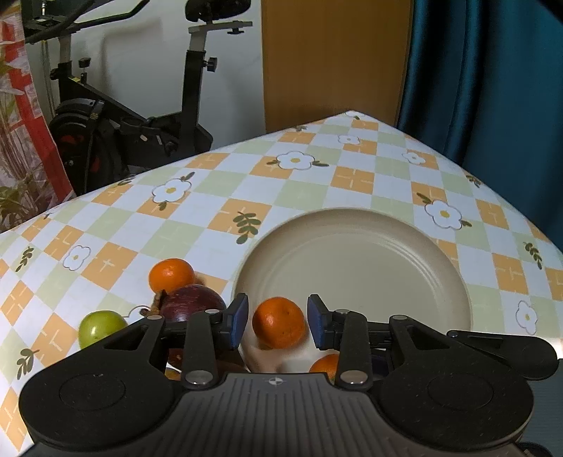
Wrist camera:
Query: How much distance separates the camera from the green fruit located at <101, 327>?
1: 29 cm 2: 15 cm
Result: 2: 15 cm
Query: What's the camera's distance to the cream plate located at <369, 246>?
1: 36 cm 2: 24 cm
Result: 2: 24 cm
Query: Is pixel <468, 118> or is the tangerine located at <278, 321> the farther one from the camera?
1: the tangerine located at <278, 321> 2: pixel <468, 118>
Result: 2: pixel <468, 118>
Query: How far does the purple fruit located at <191, 304> lie from the point of view of this shot?
1: 24 cm 2: 15 cm
Result: 2: 15 cm
Query: Determine the additional camera distance of pixel <196, 76> over pixel <226, 223>.
1: 21 cm 2: 10 cm 3: 45 cm
Result: 3: 45 cm
Query: What's the camera's distance to pixel <279, 186>?
1: 33 cm 2: 103 cm 3: 58 cm
Result: 1: 33 cm
Query: Calculate the distance from the green fruit located at <101, 327> to the purple fruit located at <191, 304>.
1: 13 cm 2: 5 cm 3: 22 cm 4: 8 cm
Result: 4: 8 cm
